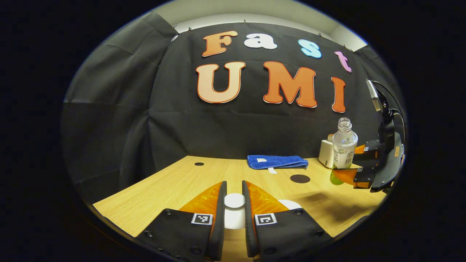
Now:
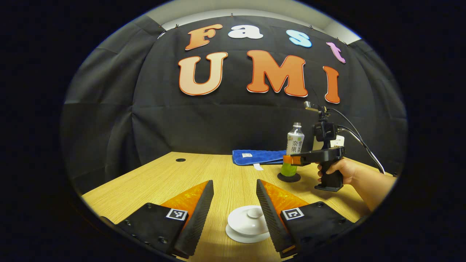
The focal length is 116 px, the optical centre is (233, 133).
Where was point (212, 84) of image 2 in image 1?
[230, 93]
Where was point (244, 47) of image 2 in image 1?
[260, 57]
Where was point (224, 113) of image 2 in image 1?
[242, 121]
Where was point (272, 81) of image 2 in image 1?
[286, 92]
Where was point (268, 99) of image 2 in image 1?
[282, 109]
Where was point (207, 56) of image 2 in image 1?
[225, 65]
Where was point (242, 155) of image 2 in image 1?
[257, 160]
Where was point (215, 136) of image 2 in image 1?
[232, 142]
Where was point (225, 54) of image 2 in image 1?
[243, 63]
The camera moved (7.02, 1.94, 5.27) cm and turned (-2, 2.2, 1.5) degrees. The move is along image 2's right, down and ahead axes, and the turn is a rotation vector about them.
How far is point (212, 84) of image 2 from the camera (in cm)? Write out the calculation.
Same point in image 1: (230, 93)
Lens distortion: too large to triangulate
Depth ≈ 59.7 cm
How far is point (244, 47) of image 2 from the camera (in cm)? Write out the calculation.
Same point in image 1: (260, 57)
Lens distortion: too large to triangulate
Depth ≈ 52.8 cm
